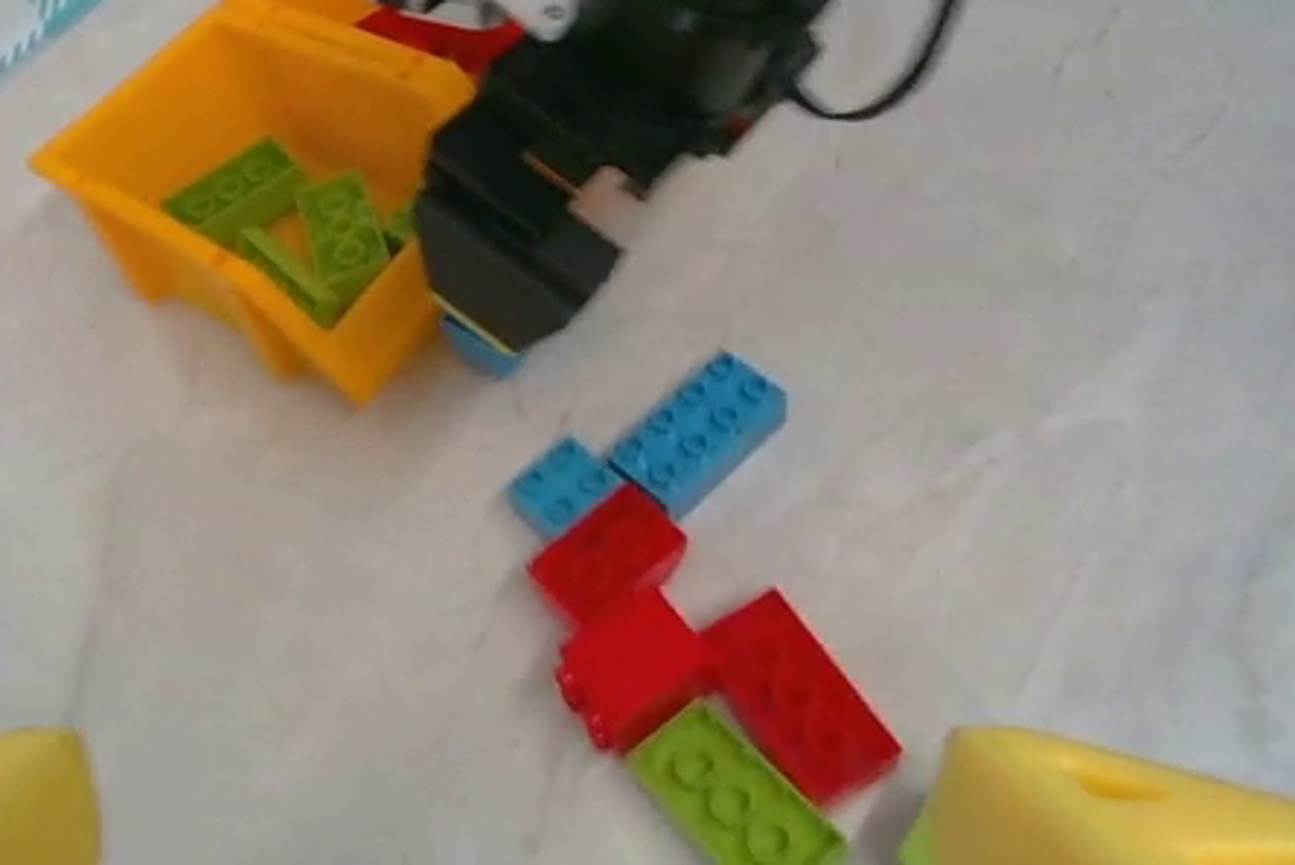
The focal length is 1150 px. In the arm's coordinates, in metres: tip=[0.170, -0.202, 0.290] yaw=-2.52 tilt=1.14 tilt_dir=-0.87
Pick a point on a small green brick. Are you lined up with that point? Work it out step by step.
Small green brick: at (711, 776)
Where the gripper would land if lowered straight down: below the picture
Gap right in the picture ≈ 0.015 m
Gap up in the picture ≈ 0.086 m
Picture right, in the arm's axes = (cos(yaw), sin(yaw)) = (cos(-2.52), sin(-2.52)) = (-0.813, -0.582)
Picture up, in the arm's axes = (-sin(yaw), cos(yaw)) = (0.582, -0.813)
Move = gap right · picture right + gap up · picture up = 0.015 · (-0.813, -0.582) + 0.086 · (0.582, -0.813) = (0.038, -0.079) m
Goal = tip + move = (0.170, -0.202) + (0.038, -0.079) = (0.208, -0.281) m
Length of the move = √(0.038² + (-0.079)²) = 0.088 m
Lined up (within 0.02 m)? 0.088 ≥ 0.02, so no
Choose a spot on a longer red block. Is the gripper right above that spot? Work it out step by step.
Longer red block: at (790, 694)
Where the gripper would land if lowered straight down: below the picture
Gap right in the picture ≈ 0.042 m
Gap up in the picture ≈ 0.108 m
Picture right, in the arm's axes = (cos(yaw), sin(yaw)) = (cos(-2.52), sin(-2.52)) = (-0.813, -0.582)
Picture up, in the arm's axes = (-sin(yaw), cos(yaw)) = (0.582, -0.813)
Move = gap right · picture right + gap up · picture up = 0.042 · (-0.813, -0.582) + 0.108 · (0.582, -0.813) = (0.029, -0.112) m
Goal = tip + move = (0.170, -0.202) + (0.029, -0.112) = (0.199, -0.314) m
Length of the move = √(0.029² + (-0.112)²) = 0.116 m
Lined up (within 0.02 m)? 0.116 ≥ 0.02, so no
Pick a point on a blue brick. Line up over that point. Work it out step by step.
Blue brick: at (717, 417)
Where the gripper would land if lowered straight down: below the picture
Gap right in the picture ≈ 0.032 m
Gap up in the picture ≈ 0.212 m
Picture right, in the arm's axes = (cos(yaw), sin(yaw)) = (cos(-2.52), sin(-2.52)) = (-0.813, -0.582)
Picture up, in the arm's axes = (-sin(yaw), cos(yaw)) = (0.582, -0.813)
Move = gap right · picture right + gap up · picture up = 0.032 · (-0.813, -0.582) + 0.212 · (0.582, -0.813) = (0.097, -0.191) m
Goal = tip + move = (0.170, -0.202) + (0.097, -0.191) = (0.267, -0.393) m
Length of the move = √(0.097² + (-0.191)²) = 0.214 m
Lined up to begin with (within 0.02 m)? 0.214 ≥ 0.02, so no
